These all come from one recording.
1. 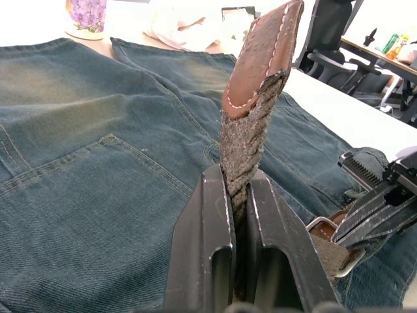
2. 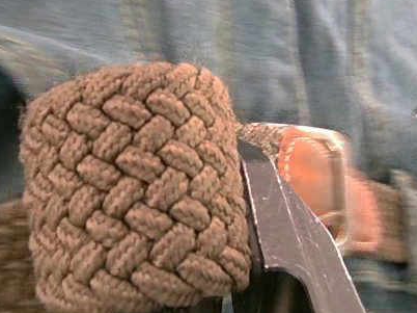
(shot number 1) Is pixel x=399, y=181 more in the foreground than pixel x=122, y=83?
Yes.
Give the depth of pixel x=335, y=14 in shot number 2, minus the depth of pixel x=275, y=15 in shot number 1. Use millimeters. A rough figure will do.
132
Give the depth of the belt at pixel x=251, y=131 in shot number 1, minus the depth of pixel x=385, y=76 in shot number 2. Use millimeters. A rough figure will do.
-163
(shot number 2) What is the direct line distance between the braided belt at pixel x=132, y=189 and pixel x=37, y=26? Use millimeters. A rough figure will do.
88
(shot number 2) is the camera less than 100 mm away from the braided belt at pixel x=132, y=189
Yes.
